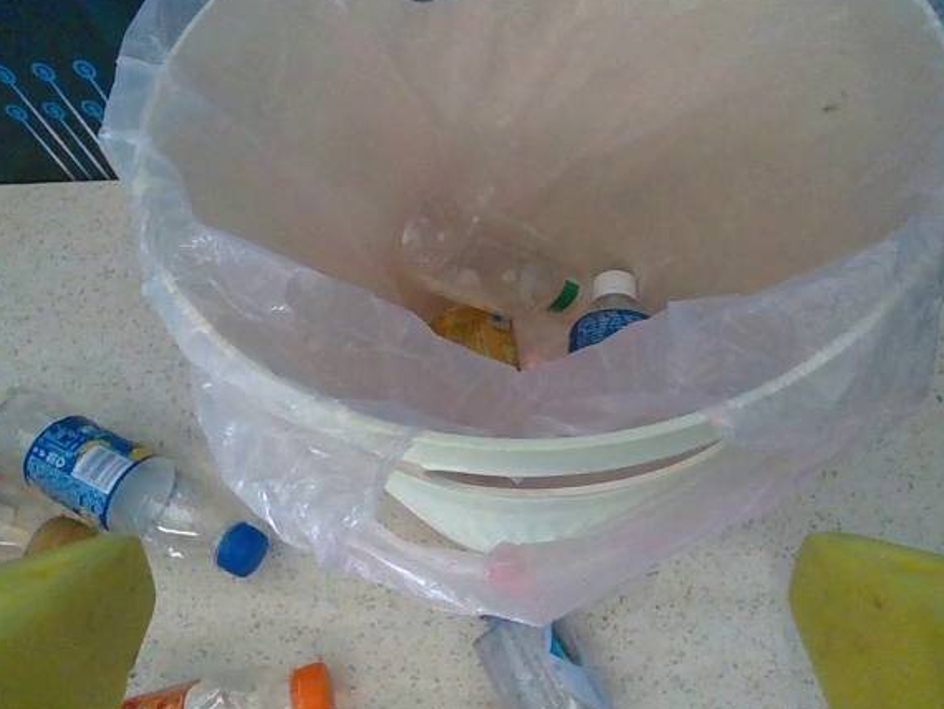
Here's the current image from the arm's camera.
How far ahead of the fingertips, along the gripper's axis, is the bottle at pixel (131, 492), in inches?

10

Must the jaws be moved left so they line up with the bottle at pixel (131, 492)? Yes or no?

Yes.

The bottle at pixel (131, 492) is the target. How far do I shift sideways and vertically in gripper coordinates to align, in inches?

left by 8 / down by 8

